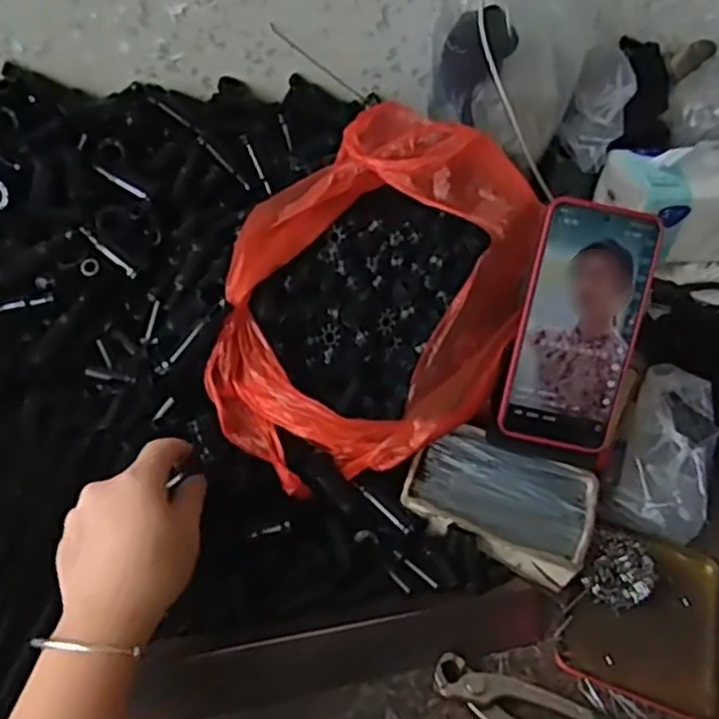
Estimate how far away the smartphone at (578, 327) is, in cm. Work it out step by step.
Opposite edges: (607, 205), (551, 449)
Actual span across the line of sight ≈ 17.1 cm
Span in the image = √((607 − 551)² + (449 − 205)²) = 250 px
Focal length ≈ 730 px
Distance = focal length × actual span / span in the image = 730 × 17.1 / 250 = 49.9 cm
